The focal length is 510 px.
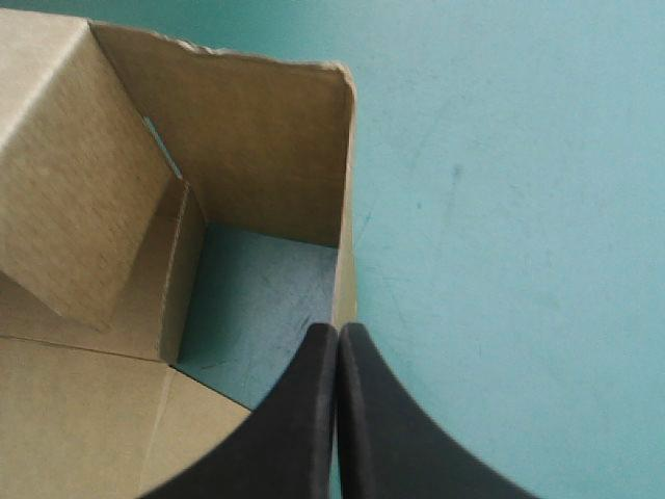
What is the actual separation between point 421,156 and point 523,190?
7.5 centimetres

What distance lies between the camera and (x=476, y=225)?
1.167ft

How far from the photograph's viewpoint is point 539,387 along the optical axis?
0.324 metres

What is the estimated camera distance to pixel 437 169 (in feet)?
1.210

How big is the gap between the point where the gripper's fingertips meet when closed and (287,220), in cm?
20.8

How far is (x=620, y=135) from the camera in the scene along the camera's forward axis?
37.0 cm

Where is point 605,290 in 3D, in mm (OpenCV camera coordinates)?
(180, 43, 340)

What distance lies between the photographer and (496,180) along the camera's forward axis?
0.365 meters

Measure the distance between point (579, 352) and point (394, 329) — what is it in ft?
0.385

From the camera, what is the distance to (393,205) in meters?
0.362

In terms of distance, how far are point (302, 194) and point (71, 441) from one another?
0.676 feet

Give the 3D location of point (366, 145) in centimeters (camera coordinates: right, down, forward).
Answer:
(2.6, -5.9, 37.7)

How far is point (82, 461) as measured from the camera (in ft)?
1.015

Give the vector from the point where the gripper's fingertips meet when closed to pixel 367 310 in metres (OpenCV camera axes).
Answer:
(0.022, 0.024, 0.218)

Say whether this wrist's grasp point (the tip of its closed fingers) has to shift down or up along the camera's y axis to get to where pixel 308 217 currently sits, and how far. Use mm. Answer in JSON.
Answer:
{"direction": "up", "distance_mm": 37}

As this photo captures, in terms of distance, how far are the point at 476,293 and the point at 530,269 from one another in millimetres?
40

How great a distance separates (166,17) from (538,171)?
312 millimetres

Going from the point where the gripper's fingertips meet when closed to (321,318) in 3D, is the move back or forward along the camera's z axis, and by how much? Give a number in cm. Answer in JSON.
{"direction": "forward", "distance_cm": 21.7}

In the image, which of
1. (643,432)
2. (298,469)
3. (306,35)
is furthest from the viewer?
(306,35)

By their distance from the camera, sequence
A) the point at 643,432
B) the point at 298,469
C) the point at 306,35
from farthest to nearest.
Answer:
the point at 306,35, the point at 643,432, the point at 298,469

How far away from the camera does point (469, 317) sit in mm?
338

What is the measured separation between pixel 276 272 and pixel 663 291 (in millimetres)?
254

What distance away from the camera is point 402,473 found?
64mm

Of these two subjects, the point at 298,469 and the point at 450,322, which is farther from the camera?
the point at 450,322

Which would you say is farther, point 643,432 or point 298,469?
point 643,432

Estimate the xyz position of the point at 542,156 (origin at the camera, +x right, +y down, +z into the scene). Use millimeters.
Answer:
(151, -49, 368)
